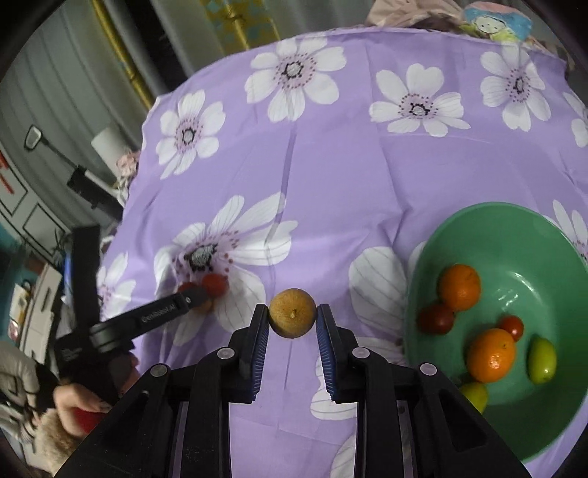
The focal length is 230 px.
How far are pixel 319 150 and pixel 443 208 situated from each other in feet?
0.759

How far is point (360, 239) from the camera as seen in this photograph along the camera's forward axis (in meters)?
0.214

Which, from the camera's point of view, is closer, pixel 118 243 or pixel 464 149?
pixel 464 149

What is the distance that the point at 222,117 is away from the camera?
473 mm

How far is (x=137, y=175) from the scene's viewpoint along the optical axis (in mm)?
569

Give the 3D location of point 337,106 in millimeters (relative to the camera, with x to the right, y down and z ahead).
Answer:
(95, -317, 413)

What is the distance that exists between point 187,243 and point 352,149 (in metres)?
0.299

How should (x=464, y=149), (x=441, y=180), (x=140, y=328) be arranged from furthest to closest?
(x=464, y=149)
(x=441, y=180)
(x=140, y=328)

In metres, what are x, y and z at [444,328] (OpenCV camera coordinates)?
(0.124, 0.062, 0.148)

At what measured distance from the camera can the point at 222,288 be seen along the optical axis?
0.843 feet

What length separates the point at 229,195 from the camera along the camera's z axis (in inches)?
14.53

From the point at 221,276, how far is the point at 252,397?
20.9cm

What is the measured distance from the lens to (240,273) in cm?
26.0

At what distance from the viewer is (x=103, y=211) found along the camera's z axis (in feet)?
3.376

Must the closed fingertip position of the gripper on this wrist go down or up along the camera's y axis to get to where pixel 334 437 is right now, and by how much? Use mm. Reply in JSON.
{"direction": "down", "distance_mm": 114}

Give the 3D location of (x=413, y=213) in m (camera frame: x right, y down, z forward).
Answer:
(0.137, -0.045, 0.230)

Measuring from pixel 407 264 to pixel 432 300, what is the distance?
0.049 meters

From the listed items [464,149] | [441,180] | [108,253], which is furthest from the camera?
[108,253]

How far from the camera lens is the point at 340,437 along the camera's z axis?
0.447 feet

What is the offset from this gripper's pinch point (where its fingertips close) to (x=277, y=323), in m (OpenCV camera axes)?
(-0.009, 0.000, -0.018)

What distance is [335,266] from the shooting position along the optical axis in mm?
222

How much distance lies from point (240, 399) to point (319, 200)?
0.257 m

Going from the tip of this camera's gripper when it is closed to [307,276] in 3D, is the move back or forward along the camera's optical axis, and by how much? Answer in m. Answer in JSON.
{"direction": "forward", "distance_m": 0.105}

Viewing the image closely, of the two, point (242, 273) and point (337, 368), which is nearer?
point (337, 368)

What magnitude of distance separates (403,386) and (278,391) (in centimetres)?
15.0

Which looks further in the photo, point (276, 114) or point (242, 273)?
point (276, 114)

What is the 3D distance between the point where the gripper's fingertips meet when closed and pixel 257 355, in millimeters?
50
